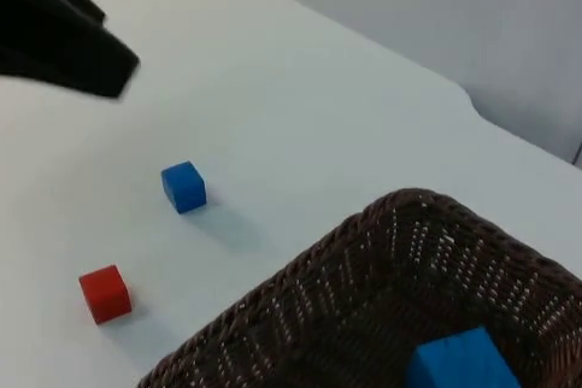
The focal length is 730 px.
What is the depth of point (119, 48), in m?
0.302
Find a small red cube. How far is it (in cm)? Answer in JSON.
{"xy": [106, 293], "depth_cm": 54.5}
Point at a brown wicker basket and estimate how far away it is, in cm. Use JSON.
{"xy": [244, 351], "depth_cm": 49.1}
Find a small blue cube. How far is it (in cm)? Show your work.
Location: (183, 187)
Opposite edges: (176, 165), (193, 210)
Size in pixels = sqrt((193 - 176)**2 + (210 - 165)**2) = 48 px
Physical size ~ 4.1 cm
Depth = focal length * physical size / size in pixels = 730 * 4.1 / 48 = 62.4 cm
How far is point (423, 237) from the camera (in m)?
0.564
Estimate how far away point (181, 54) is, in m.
0.796
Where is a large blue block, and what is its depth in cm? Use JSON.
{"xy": [462, 383], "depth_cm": 45.3}
